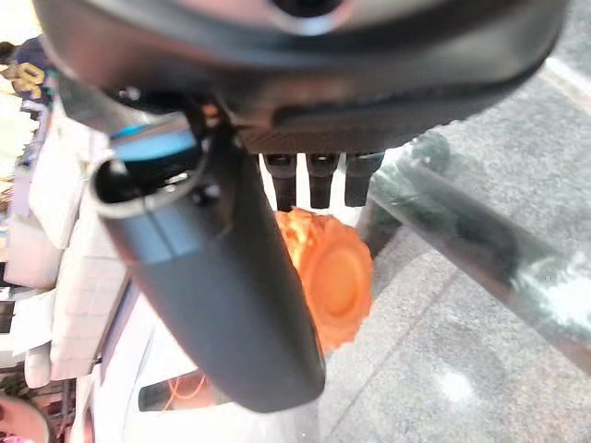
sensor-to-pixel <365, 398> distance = 53.4 cm
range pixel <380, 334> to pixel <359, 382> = 10.8 cm
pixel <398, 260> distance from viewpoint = 53.9 cm
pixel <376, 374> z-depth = 52.7 cm
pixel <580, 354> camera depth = 11.3 cm
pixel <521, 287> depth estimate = 13.1 cm
